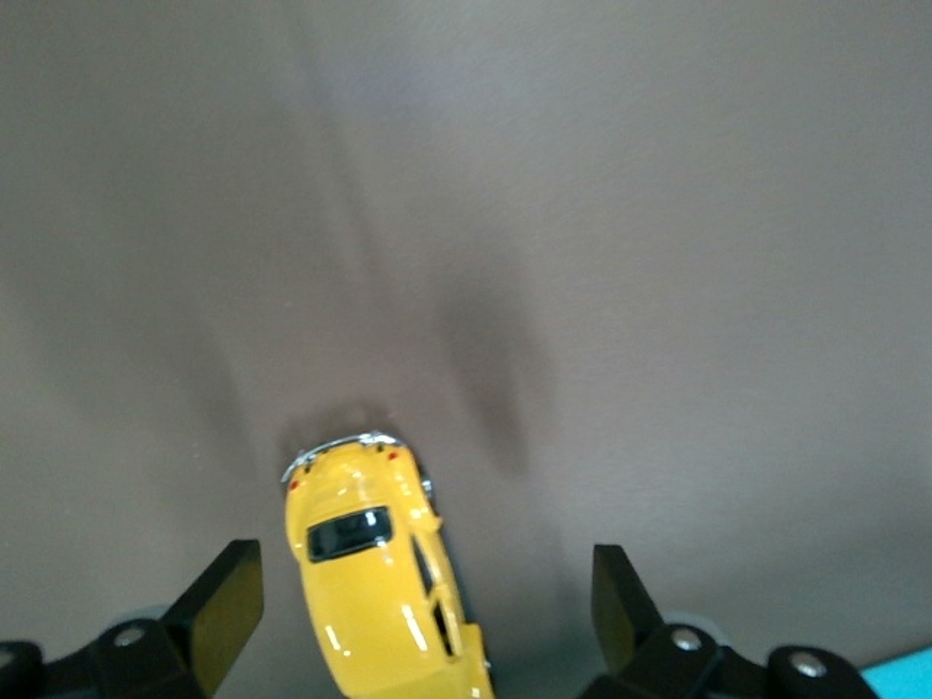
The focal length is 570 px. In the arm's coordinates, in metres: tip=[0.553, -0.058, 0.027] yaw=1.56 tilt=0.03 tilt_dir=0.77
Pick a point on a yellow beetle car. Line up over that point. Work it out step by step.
Yellow beetle car: at (396, 637)
Where the gripper would land: (433, 545)
Gap right in the image ≈ -0.011 m
Gap up in the image ≈ -0.022 m
Image right, in the arm's axes = (cos(yaw), sin(yaw)) = (cos(1.56), sin(1.56)) = (0.011, 1.000)
Image up, in the arm's axes = (-sin(yaw), cos(yaw)) = (-1.000, 0.011)
Move = gap right × image right + gap up × image up = -0.011 × (0.011, 1.000) + (-0.022) × (-1.000, 0.011) = (0.022, -0.011) m
Goal = tip + move = (0.553, -0.058) + (0.022, -0.011) = (0.575, -0.069) m
Distance to move = √(0.022² + (-0.011)²) = 0.025 m
Lined up to begin with (within 0.02 m)? 0.025 ≥ 0.02, so no
